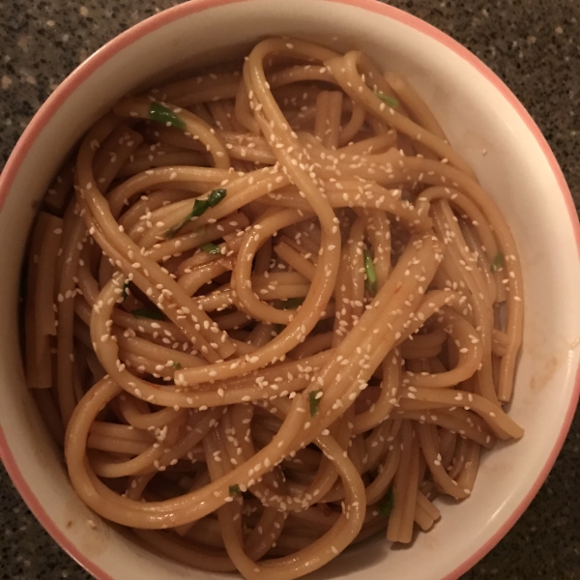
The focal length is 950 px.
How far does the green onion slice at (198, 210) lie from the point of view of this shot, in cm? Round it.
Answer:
21 centimetres
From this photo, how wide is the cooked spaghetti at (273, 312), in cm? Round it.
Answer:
11 centimetres
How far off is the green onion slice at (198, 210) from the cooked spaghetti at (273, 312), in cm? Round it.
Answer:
3 centimetres
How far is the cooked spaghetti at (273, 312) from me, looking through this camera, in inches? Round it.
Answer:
9 inches
